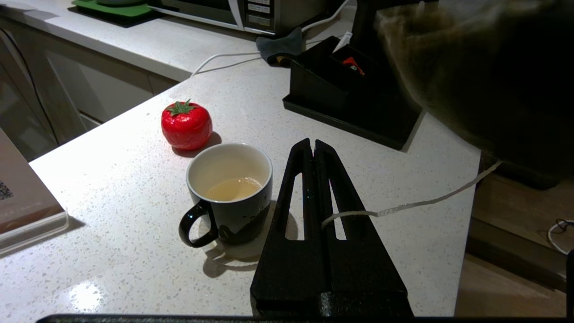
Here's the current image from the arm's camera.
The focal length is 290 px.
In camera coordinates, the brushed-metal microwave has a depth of 28.9 inches.
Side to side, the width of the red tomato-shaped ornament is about 2.9 inches.
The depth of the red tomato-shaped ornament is 17.1 inches.
